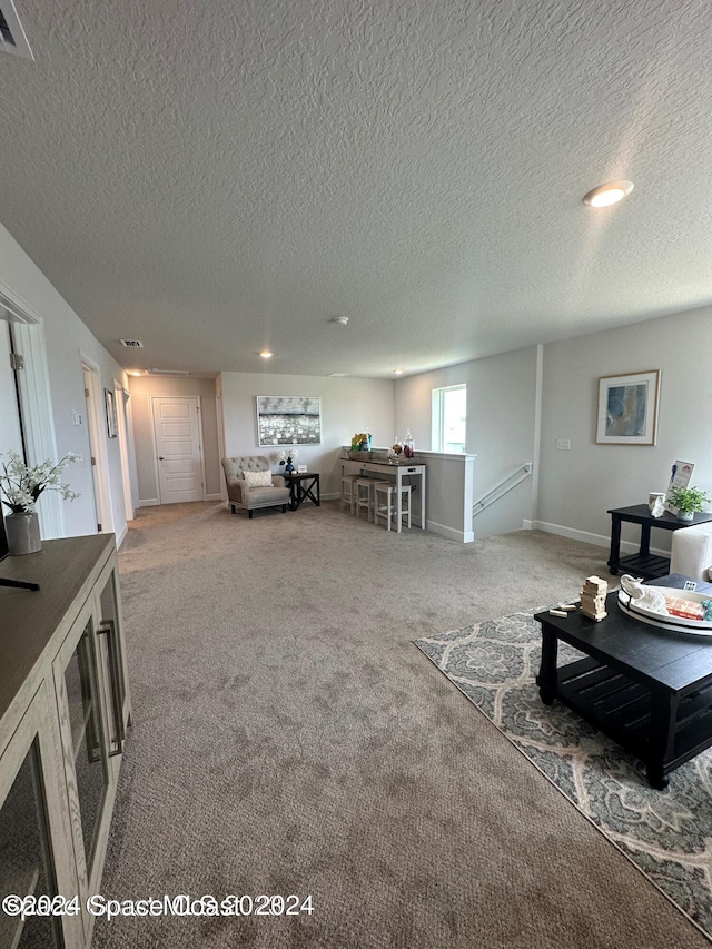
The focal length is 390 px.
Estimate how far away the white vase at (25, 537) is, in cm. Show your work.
Edge pixels: (22, 512), (22, 556)
True size: about 16.1 cm
Apparent size = 556 - 512 = 44 px
Depth = focal length * true size / apparent size = 390 * 16.1 / 44 = 142.7 cm
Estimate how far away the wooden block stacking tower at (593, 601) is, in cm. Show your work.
Edge pixels: (594, 575), (592, 620)
True size: about 20.5 cm
Apparent size = sqrt((594 - 592)^2 + (620 - 575)^2) = 45 px
Depth = focal length * true size / apparent size = 390 * 20.5 / 45 = 177.7 cm
